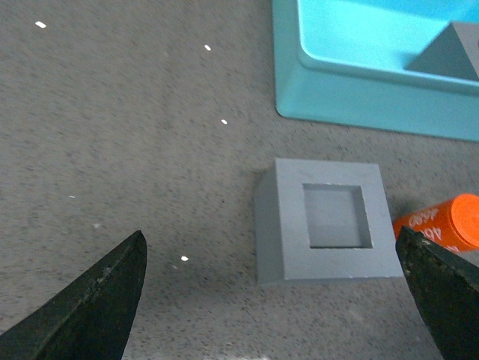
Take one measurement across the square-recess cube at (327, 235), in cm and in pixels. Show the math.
Physical span ≈ 9.1 cm
Endpoints: (324, 161), (330, 280)
Apparent span = √((330 − 324)² + (280 − 161)²) = 119 px
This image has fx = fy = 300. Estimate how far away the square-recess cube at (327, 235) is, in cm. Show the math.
Depth = focal length × physical span ÷ apparent span = 300 × 9.1 ÷ 119 = 22.9 cm
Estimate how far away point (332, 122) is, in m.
0.35
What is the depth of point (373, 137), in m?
0.36
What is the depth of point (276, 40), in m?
0.36
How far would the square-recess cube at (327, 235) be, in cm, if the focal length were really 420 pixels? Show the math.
Depth = focal length × physical span ÷ apparent span = 420 × 9.1 ÷ 119 = 32.1 cm
